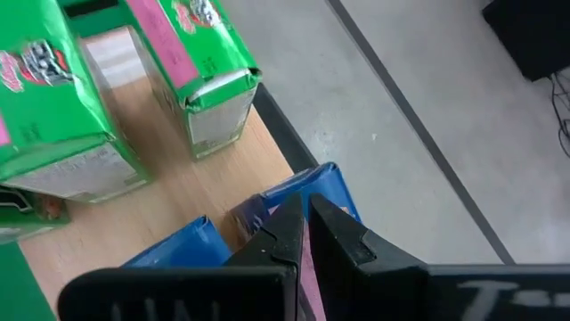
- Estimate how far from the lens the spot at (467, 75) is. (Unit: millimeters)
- 1771 millimeters
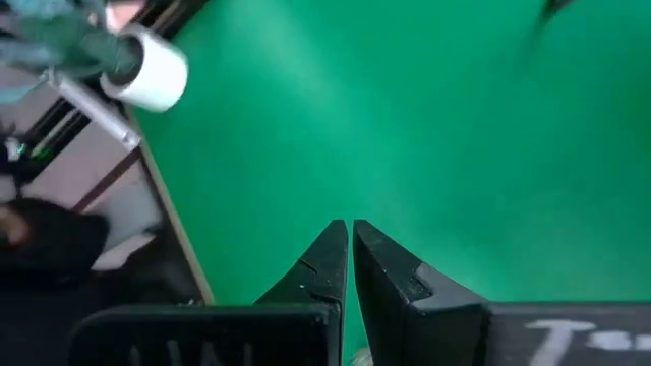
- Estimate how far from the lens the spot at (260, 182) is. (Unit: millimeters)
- 440 millimeters
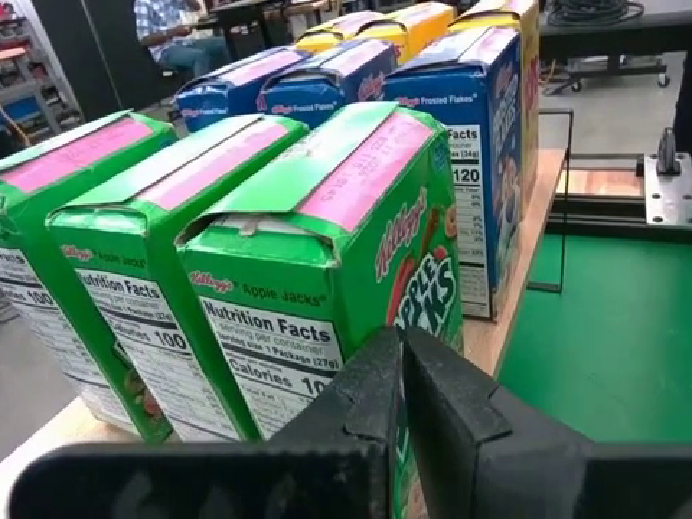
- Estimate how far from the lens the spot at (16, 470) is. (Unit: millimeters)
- 210 millimeters
